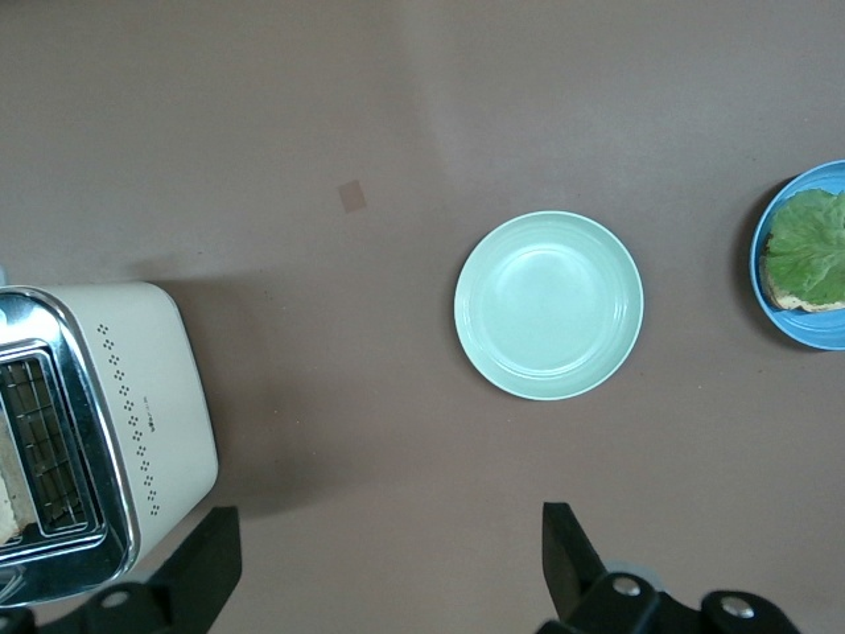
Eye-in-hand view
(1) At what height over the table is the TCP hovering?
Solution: 400 mm
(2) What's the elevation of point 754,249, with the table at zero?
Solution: 18 mm
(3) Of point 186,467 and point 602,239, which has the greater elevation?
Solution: point 186,467
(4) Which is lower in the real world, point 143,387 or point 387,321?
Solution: point 387,321
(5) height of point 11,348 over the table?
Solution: 184 mm
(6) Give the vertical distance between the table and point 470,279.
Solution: 16 mm
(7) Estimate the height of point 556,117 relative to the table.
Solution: 0 mm
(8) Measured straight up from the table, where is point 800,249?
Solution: 35 mm
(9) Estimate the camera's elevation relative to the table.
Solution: 557 mm
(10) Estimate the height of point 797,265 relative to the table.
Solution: 35 mm
